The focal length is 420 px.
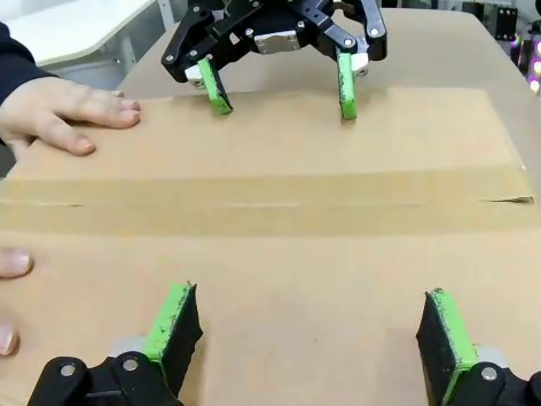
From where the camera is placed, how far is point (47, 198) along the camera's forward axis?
0.242 meters

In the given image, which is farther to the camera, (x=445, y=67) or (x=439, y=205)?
(x=445, y=67)

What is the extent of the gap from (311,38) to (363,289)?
188 millimetres

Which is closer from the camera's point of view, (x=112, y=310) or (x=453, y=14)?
(x=112, y=310)

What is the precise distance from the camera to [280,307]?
167 mm

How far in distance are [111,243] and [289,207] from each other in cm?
9.5

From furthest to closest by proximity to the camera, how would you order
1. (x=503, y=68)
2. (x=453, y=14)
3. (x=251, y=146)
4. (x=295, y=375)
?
1. (x=453, y=14)
2. (x=503, y=68)
3. (x=251, y=146)
4. (x=295, y=375)

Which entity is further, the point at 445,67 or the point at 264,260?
the point at 445,67

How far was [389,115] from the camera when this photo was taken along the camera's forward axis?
0.854ft

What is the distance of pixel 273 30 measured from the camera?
272mm

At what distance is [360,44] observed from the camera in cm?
25.6

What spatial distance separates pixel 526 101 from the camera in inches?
17.43

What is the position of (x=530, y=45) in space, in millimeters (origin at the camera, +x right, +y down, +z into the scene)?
(1280, -779, 1670)

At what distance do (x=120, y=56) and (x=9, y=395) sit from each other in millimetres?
1079

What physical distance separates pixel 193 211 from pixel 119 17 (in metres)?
0.925

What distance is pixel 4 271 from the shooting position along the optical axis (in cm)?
19.3

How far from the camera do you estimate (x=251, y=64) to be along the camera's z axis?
0.581 m

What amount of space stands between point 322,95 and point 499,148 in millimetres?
128

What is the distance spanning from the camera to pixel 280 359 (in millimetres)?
150

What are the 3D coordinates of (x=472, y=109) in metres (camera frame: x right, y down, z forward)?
(0.136, -0.063, 0.253)

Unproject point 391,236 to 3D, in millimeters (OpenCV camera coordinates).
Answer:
(56, 16, 186)

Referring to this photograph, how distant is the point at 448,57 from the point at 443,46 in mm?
45

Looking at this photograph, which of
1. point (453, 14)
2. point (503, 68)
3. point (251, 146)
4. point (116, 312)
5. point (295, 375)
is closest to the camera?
point (295, 375)
